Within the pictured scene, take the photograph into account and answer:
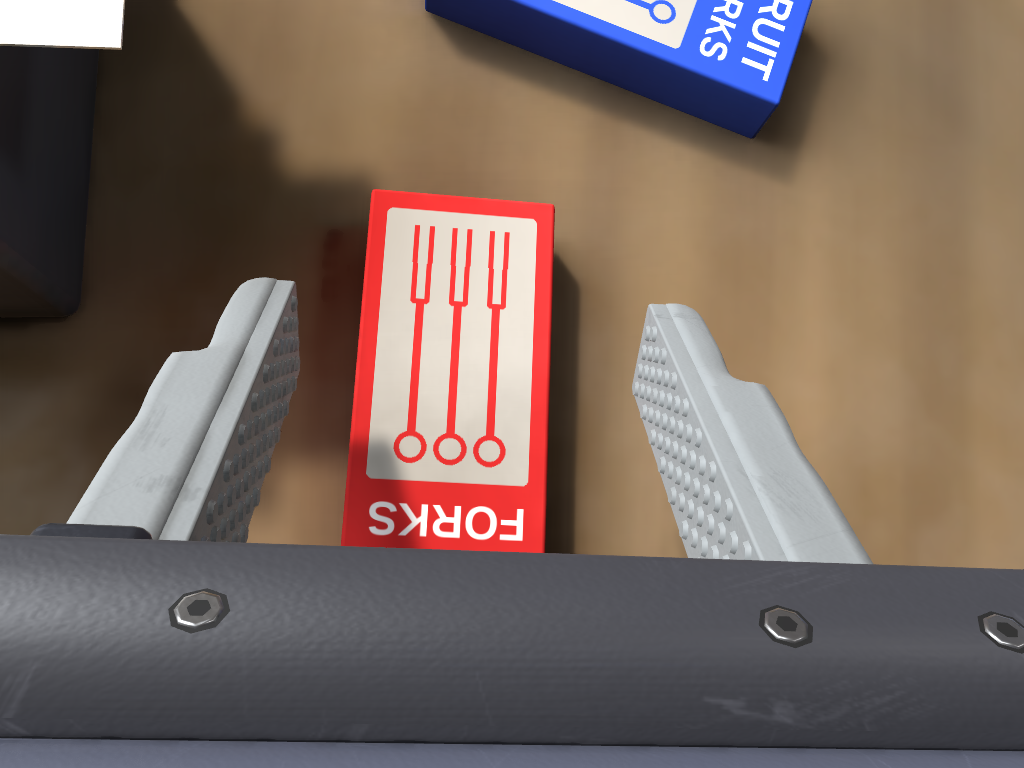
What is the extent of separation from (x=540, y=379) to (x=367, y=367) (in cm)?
3.9

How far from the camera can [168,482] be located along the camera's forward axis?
0.330ft

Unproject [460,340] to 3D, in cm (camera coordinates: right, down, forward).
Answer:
(-1.2, -1.0, 18.9)

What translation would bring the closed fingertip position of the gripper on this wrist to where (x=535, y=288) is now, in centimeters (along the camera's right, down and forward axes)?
(1.3, -1.3, 3.1)

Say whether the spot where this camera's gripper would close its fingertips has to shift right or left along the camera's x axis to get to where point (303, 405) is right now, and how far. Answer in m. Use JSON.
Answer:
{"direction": "left", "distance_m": 0.042}

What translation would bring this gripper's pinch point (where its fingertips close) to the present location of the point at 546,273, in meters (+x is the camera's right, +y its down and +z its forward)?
(0.016, -0.017, 0.032)

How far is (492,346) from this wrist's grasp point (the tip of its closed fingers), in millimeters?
26

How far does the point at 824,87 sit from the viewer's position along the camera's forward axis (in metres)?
0.24

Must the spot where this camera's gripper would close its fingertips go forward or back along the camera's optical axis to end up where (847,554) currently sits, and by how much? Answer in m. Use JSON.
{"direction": "back", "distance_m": 0.062}

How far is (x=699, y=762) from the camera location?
61 millimetres

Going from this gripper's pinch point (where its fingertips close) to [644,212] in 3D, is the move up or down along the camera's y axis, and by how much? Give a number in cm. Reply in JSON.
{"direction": "up", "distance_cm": 3.7}

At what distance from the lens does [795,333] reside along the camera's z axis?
21.8 cm

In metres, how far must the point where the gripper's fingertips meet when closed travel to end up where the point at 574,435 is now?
0.05

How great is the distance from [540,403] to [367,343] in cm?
4.1

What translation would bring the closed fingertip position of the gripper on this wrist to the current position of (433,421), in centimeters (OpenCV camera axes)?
(-1.0, 1.8, 2.1)

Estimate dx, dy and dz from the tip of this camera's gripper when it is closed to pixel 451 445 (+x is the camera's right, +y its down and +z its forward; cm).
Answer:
(-0.6, 2.3, 2.0)

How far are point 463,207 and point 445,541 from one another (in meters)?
0.08

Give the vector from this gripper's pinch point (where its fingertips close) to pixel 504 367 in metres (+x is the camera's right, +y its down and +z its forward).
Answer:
(0.006, 0.006, 0.025)

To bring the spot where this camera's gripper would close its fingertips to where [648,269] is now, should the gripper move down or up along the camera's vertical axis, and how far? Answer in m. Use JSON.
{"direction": "up", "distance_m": 0.021}

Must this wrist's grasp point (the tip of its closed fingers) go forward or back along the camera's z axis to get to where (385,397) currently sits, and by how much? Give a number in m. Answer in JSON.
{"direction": "forward", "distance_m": 0.021}
